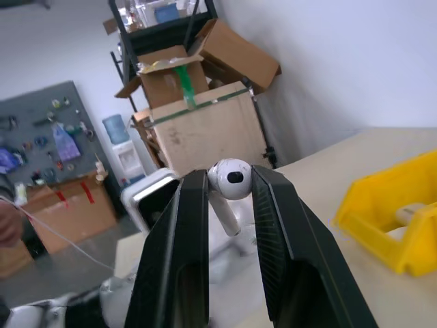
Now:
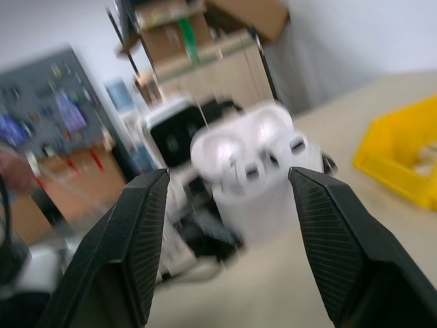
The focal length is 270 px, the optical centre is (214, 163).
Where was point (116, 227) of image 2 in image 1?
on the gripper
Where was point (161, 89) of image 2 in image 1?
[156, 129]
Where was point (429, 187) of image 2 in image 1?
[403, 254]
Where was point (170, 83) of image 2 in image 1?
[165, 123]
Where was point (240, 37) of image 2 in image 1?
[234, 85]
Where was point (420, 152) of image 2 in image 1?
[397, 213]
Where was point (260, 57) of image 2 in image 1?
[252, 103]
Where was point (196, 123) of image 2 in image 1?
hidden
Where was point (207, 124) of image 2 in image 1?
hidden
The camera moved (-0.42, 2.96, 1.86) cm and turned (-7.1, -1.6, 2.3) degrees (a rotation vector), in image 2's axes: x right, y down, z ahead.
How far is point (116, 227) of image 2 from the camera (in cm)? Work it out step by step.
Same point in image 1: it moves with the camera, so can't triangulate
Estimated depth ≈ 6.4 cm
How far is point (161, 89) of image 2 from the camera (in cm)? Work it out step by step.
Same point in image 1: (156, 129)
Lens distortion: small
With the camera's turn undone = (156, 129) rotated by (7.1, 1.6, -2.3) degrees = (161, 97)
Parallax in y = 97 − 89 = 8 px, too small to triangulate
Estimated depth ≈ 104.0 cm
